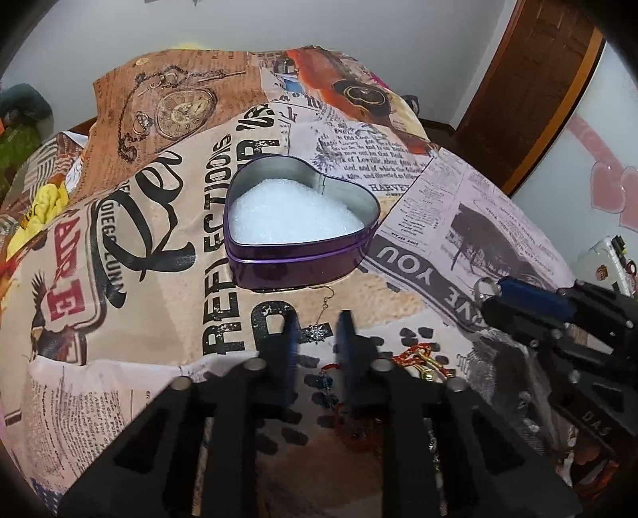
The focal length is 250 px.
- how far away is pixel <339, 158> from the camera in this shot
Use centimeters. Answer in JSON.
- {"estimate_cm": 22.7}
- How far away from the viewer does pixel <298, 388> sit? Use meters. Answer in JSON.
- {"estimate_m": 0.103}
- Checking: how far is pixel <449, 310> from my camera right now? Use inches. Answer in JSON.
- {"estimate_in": 5.7}
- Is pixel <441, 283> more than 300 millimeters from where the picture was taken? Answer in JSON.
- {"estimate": false}
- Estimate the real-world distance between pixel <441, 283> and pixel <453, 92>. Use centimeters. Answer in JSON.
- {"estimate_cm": 210.0}
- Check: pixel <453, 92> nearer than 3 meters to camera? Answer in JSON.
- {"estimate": true}
